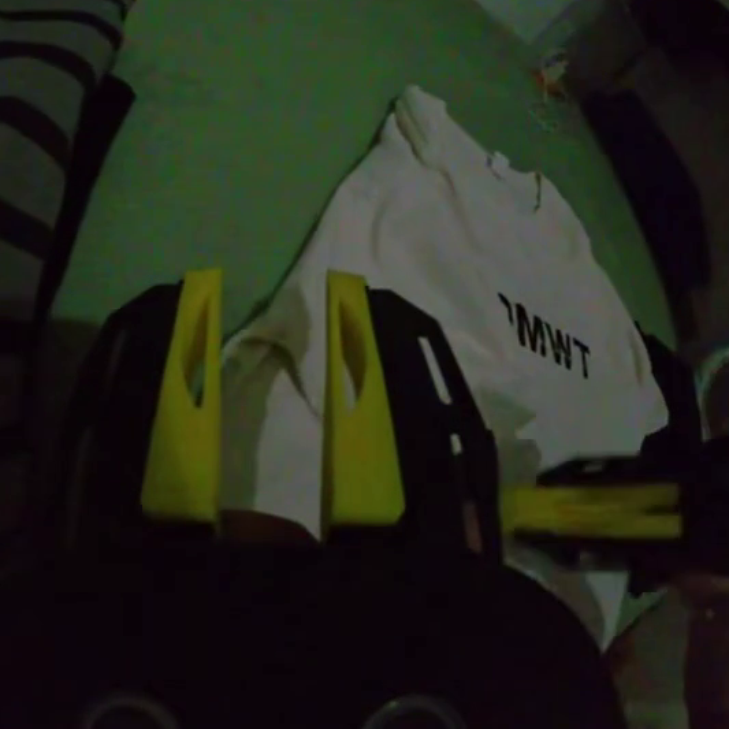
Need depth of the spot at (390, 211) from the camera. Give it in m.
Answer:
0.354 m or so.
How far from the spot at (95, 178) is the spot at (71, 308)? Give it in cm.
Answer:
It's about 9.7 cm.
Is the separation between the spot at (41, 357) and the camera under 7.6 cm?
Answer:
No
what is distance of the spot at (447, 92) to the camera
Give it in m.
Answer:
Approximately 0.544 m.
